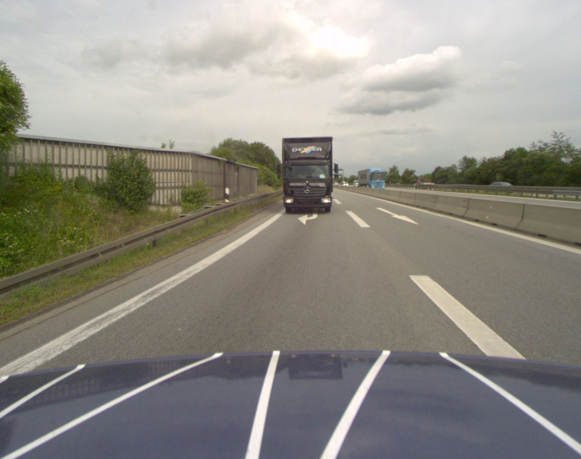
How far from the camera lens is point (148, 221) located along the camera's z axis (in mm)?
12071

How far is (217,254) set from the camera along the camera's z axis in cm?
763

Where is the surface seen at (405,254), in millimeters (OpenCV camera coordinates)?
(2524, 535, 7513)

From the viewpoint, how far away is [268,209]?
64.2 feet

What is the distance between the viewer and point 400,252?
25.6 feet

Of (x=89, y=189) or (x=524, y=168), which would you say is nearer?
(x=89, y=189)

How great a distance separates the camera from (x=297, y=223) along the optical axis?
12849 mm

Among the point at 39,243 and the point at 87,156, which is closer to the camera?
the point at 39,243

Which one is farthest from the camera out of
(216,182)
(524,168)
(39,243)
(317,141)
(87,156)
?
(524,168)

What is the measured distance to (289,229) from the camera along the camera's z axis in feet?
37.2

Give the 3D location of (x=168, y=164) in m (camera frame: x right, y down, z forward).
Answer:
(-5.39, -2.82, 13.76)

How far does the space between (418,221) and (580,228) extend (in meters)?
5.70

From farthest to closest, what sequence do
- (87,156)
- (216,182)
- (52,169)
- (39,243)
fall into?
(216,182), (87,156), (52,169), (39,243)

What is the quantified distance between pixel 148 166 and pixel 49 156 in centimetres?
360

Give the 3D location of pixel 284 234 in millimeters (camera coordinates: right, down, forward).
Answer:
(-213, 131, 10391)

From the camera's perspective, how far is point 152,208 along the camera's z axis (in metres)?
13.4

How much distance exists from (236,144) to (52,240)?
4836 centimetres

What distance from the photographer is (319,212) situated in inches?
677

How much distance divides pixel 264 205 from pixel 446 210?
11183 millimetres

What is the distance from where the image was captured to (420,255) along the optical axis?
294 inches

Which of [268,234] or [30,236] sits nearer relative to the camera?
[30,236]

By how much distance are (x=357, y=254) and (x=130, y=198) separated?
857cm

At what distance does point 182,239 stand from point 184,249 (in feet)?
3.64
